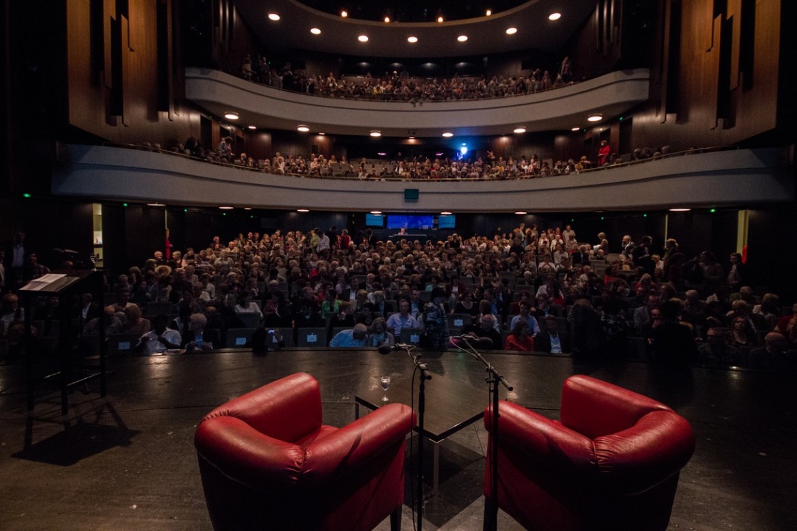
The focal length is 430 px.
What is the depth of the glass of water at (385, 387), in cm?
304.1
